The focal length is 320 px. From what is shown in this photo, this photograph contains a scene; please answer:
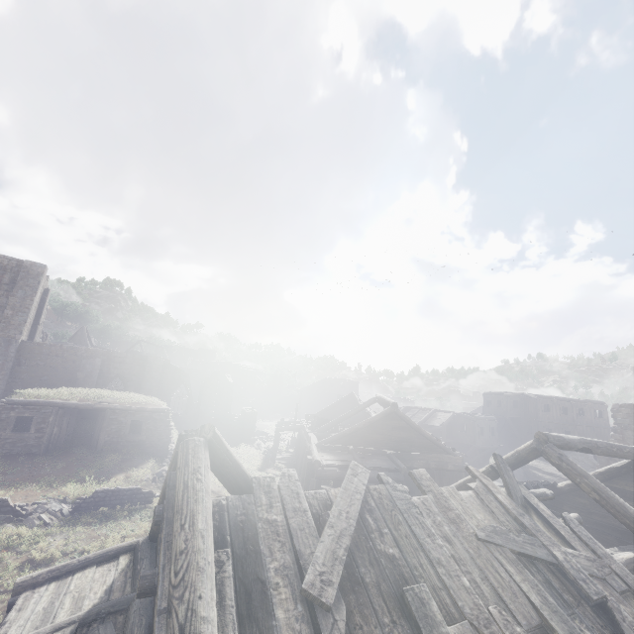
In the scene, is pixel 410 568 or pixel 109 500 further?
pixel 109 500

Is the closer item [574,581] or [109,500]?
[574,581]

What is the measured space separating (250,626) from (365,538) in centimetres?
190

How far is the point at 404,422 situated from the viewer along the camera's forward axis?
1891cm

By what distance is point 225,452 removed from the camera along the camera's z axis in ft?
17.2

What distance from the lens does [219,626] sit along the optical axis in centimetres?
316

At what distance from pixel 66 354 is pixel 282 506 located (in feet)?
92.6

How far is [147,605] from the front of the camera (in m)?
5.59

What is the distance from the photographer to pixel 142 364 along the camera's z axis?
28.1m

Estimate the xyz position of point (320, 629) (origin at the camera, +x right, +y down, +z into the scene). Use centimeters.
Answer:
(4, 327, 332)

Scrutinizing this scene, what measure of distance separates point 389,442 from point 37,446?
64.5ft

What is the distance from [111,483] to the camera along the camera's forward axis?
15203 millimetres

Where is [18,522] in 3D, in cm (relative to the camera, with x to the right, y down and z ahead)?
(-1169, 804, 1241)

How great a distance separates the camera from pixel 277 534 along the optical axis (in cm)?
420

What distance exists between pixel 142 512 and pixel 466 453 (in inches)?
1237

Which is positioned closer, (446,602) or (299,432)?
(446,602)

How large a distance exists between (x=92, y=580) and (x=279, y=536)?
18.6ft

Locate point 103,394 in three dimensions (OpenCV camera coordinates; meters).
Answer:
(-13.93, 5.07, 20.69)

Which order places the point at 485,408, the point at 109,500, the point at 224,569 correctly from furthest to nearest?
the point at 485,408
the point at 109,500
the point at 224,569

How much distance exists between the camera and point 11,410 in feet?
56.0

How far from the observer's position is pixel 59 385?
2462 centimetres

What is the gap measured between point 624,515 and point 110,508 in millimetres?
18240

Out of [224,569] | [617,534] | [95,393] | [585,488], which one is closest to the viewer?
[224,569]
